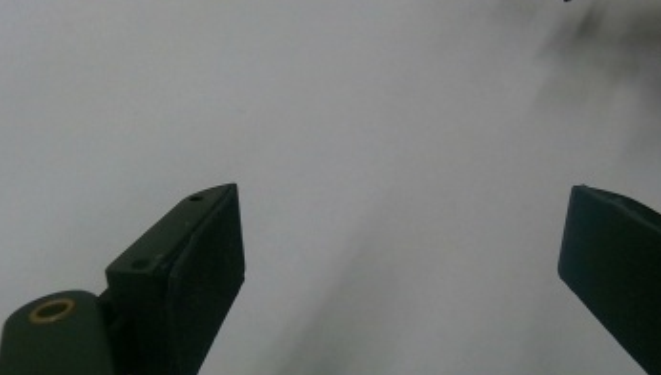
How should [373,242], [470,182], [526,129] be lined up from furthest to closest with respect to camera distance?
[526,129] → [470,182] → [373,242]

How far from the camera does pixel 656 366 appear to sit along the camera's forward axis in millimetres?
70

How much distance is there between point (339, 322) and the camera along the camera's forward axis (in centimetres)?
15.8

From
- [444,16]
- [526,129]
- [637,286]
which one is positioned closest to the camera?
[637,286]

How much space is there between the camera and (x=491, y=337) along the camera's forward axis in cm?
15.6

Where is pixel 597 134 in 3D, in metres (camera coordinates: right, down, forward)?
(0.150, -0.030, 0.224)

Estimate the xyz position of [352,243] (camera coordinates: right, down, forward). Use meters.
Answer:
(0.010, 0.024, 0.178)

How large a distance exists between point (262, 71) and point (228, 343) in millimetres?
148

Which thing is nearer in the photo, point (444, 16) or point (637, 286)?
point (637, 286)

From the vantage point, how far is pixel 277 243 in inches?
6.94

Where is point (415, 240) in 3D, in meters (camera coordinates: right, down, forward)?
(0.038, 0.023, 0.180)

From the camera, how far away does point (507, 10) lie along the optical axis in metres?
0.290

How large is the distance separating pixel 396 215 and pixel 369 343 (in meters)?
0.059

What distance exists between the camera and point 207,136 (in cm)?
20.7

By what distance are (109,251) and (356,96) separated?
0.140 metres

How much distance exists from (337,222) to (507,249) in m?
0.077

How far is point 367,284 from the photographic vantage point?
0.167 meters

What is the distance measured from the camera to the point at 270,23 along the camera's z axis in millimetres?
262

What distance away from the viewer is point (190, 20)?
0.259 meters

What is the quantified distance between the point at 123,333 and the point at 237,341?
9.0 centimetres

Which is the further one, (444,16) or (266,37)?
(444,16)

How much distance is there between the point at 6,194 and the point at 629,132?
0.313 meters

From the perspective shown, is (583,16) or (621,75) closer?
(621,75)
